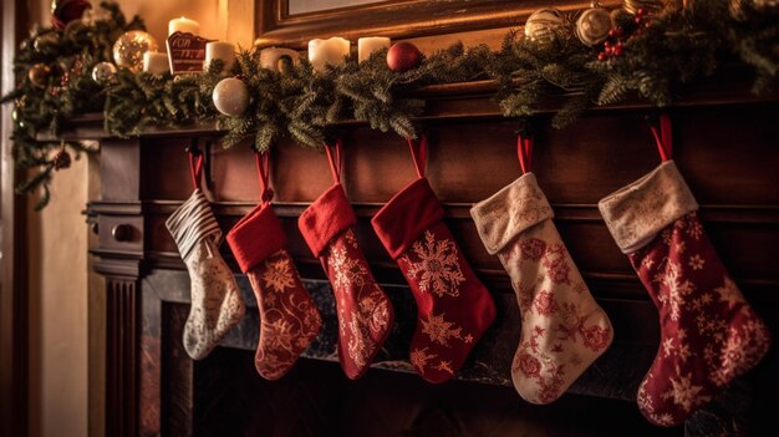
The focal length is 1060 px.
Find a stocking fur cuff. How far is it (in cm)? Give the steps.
Position in the image: (647, 207)
Edges: (611, 232), (683, 181)
Span in the image = sqrt((683 - 611)**2 + (232 - 181)**2) = 88 px
True span ~ 15.1 cm
Depth = focal length * true span / span in the image = 1060 * 15.1 / 88 = 181.9 cm
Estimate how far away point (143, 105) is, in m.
2.211
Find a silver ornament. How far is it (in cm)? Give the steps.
Position in the image: (133, 49)
Edges: (116, 64), (151, 35)
Span in the image = sqrt((151 - 116)**2 + (64 - 35)**2) = 45 px
True span ~ 10.2 cm
Depth = focal length * true span / span in the image = 1060 * 10.2 / 45 = 240.3 cm
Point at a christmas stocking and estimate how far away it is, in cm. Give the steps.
Position in the image: (683, 293)
Edges: (653, 128), (708, 400)
Span in the image = sqrt((708 - 653)**2 + (400 - 128)**2) = 278 px
True span ~ 46.5 cm
Depth = focal length * true span / span in the image = 1060 * 46.5 / 278 = 177.3 cm
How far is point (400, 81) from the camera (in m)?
1.900
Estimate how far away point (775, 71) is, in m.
1.604
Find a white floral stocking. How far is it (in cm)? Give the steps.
Position in the image: (543, 293)
Edges: (513, 183), (568, 387)
Span in the image = sqrt((568 - 513)**2 + (387 - 183)**2) = 211 px
True span ~ 37.8 cm
Depth = focal length * true span / span in the image = 1060 * 37.8 / 211 = 189.9 cm
